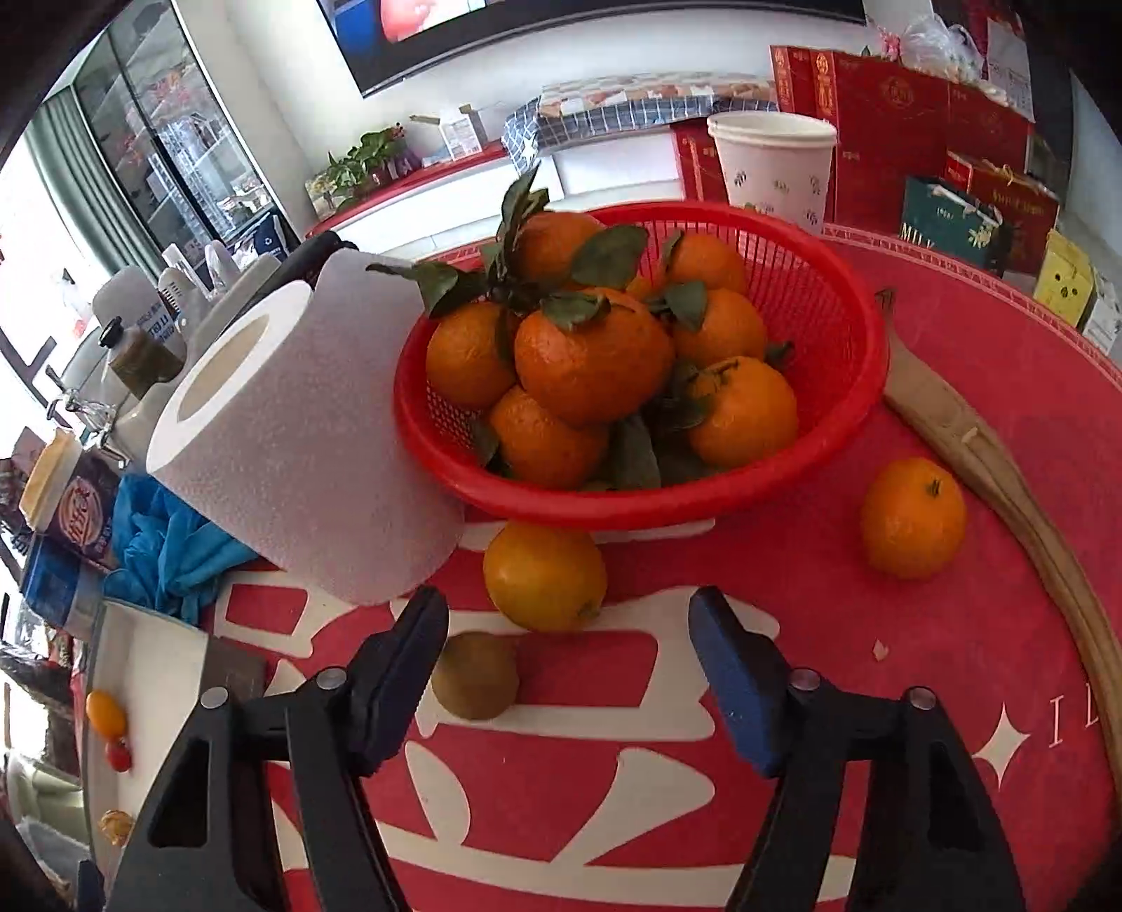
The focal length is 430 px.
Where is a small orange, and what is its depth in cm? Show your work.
Position in the image: (545, 574)
Endpoints: (482, 571), (606, 587)
Size in the image = sqrt((606 - 482)^2 + (587 - 571)^2) = 125 px
Real size: about 3.5 cm
Depth = focal length * real size / size in the image = 430 * 3.5 / 125 = 12.0 cm
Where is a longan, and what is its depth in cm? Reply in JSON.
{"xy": [475, 675], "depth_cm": 11.0}
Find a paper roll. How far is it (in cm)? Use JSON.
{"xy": [308, 436], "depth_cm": 10.0}
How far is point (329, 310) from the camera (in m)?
0.104
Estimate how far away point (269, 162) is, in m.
1.087
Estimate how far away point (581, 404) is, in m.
0.113
